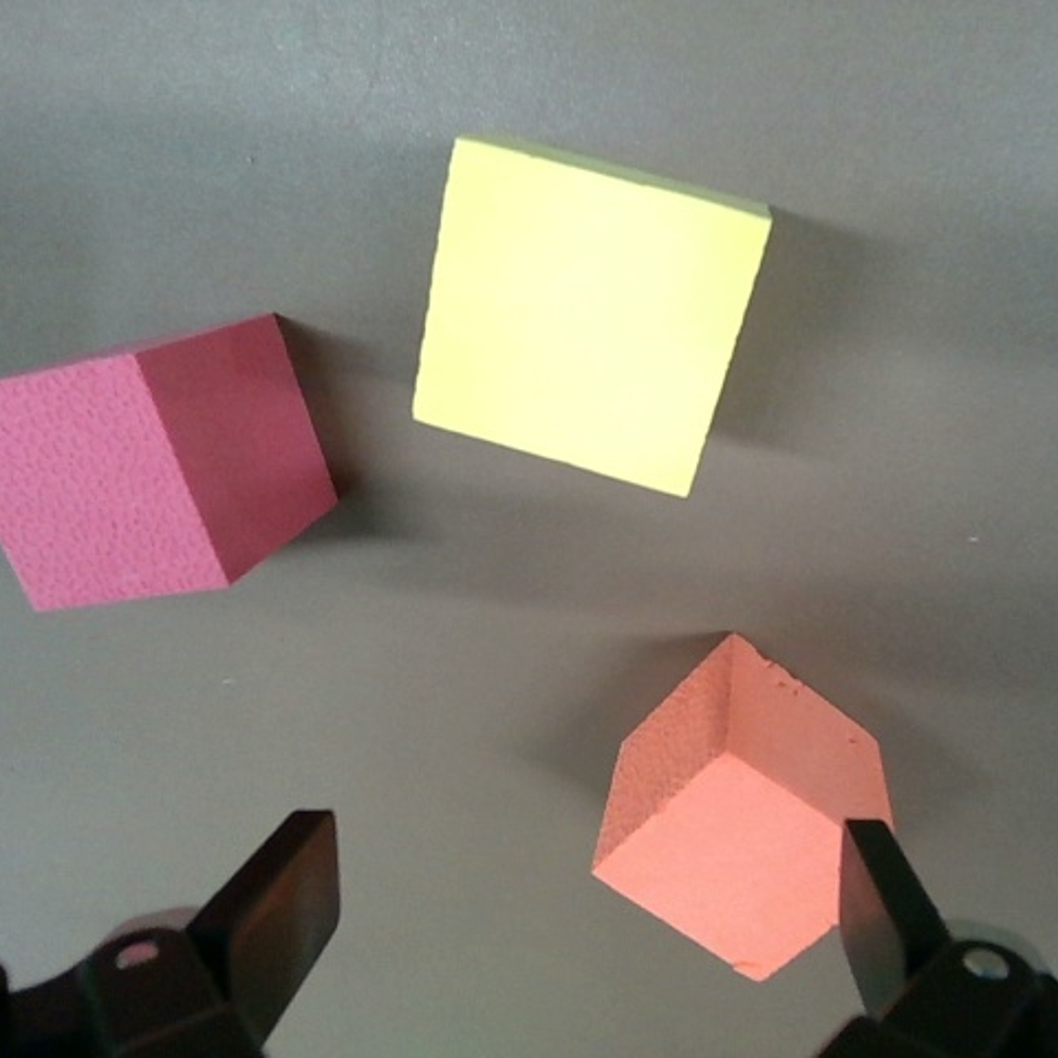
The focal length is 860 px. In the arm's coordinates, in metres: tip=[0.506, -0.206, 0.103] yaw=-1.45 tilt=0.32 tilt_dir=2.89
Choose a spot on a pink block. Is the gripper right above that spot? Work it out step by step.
Pink block: at (135, 472)
Where the gripper would land: (652, 602)
Error right in the image ≈ -0.118 m
Error up in the image ≈ 0.061 m
Image right, in the arm's axes = (cos(yaw), sin(yaw)) = (cos(-1.45), sin(-1.45)) = (0.121, -0.993)
Image up, in the arm's axes = (-sin(yaw), cos(yaw)) = (0.993, 0.121)
Move = error right × image right + error up × image up = -0.118 × (0.121, -0.993) + 0.061 × (0.993, 0.121) = (0.046, 0.125) m
Target = tip + move = (0.506, -0.206) + (0.046, 0.125) = (0.552, -0.081) m
Distance to move = √(0.046² + 0.125²) = 0.133 m
Lined up (within 0.02 m)? 0.133 ≥ 0.02, so no
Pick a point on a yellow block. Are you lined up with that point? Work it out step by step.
Yellow block: at (589, 281)
Where the gripper would land: (652, 602)
Error right in the image ≈ -0.005 m
Error up in the image ≈ 0.103 m
Image right, in the arm's axes = (cos(yaw), sin(yaw)) = (cos(-1.45), sin(-1.45)) = (0.121, -0.993)
Image up, in the arm's axes = (-sin(yaw), cos(yaw)) = (0.993, 0.121)
Move = error right × image right + error up × image up = -0.005 × (0.121, -0.993) + 0.103 × (0.993, 0.121) = (0.102, 0.017) m
Target = tip + move = (0.506, -0.206) + (0.102, 0.017) = (0.608, -0.189) m
Distance to move = √(0.102² + 0.017²) = 0.103 m
Lined up (within 0.02 m)? 0.103 ≥ 0.02, so no
